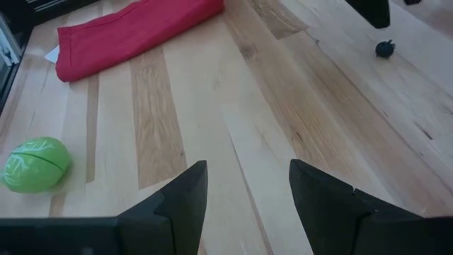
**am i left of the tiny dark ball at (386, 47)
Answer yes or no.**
yes

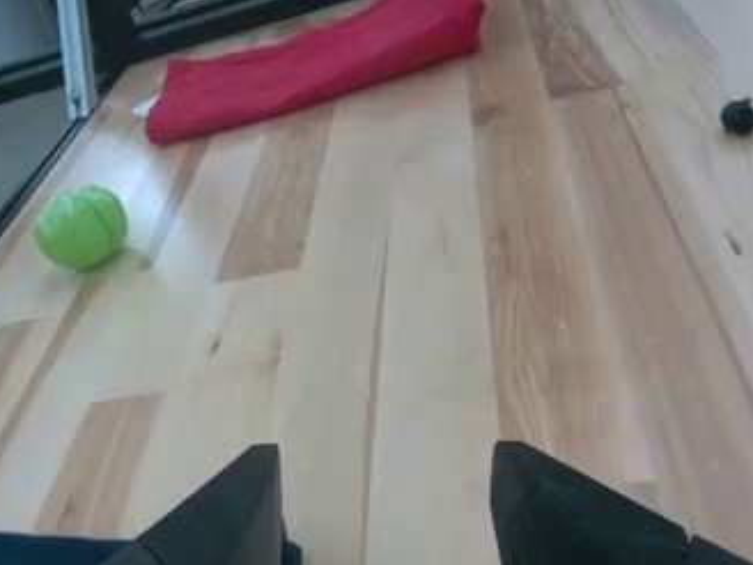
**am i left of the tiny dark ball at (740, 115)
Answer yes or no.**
yes

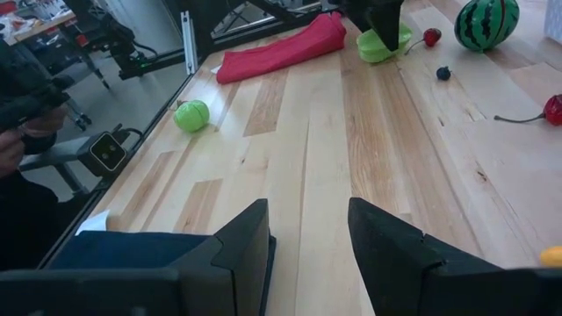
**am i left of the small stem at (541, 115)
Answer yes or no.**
yes

